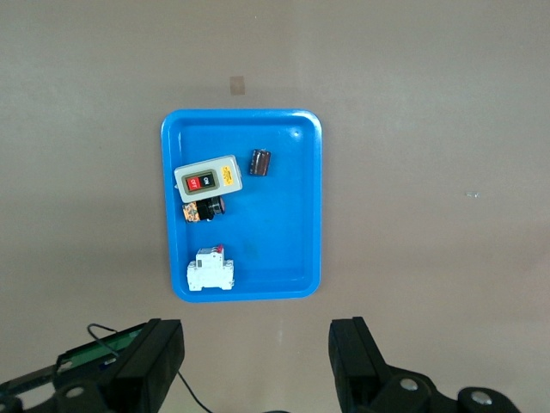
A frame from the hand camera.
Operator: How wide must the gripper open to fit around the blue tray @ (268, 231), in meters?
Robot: 0.263 m, roughly.
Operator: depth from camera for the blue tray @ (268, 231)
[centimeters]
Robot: The blue tray @ (268, 231) sits about 60.9 cm away.
